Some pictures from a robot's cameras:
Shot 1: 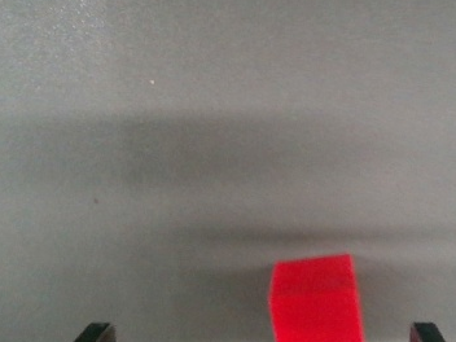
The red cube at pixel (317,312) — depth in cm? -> 19 cm.
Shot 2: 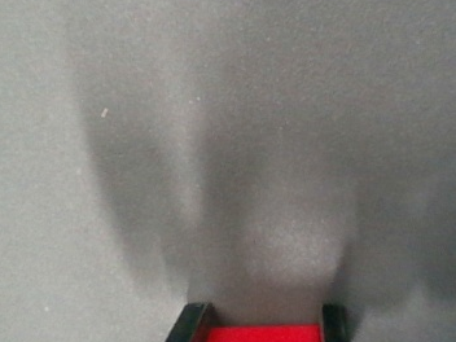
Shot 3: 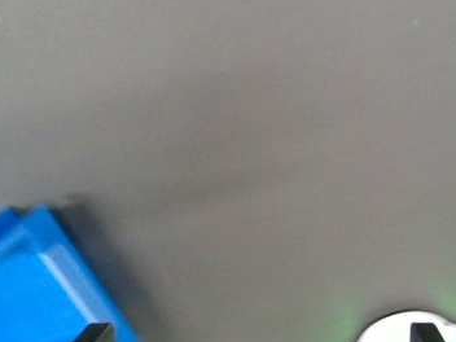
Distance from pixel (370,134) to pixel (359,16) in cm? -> 14 cm.
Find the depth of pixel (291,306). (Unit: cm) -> 73 cm.
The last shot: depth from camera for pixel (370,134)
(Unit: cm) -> 60 cm.
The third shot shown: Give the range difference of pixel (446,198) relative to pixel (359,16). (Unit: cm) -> 10 cm.
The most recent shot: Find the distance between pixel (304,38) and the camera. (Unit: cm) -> 55 cm.
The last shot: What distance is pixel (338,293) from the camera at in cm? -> 72 cm.
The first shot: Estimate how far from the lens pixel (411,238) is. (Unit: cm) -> 22 cm.
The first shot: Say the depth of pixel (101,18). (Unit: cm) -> 22 cm.
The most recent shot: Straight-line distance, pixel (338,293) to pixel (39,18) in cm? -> 52 cm.
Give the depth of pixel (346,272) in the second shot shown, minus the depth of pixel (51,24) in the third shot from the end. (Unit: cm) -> -7 cm.
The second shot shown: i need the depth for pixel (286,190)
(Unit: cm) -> 14 cm.
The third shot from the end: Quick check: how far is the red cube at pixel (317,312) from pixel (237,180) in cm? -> 7 cm.
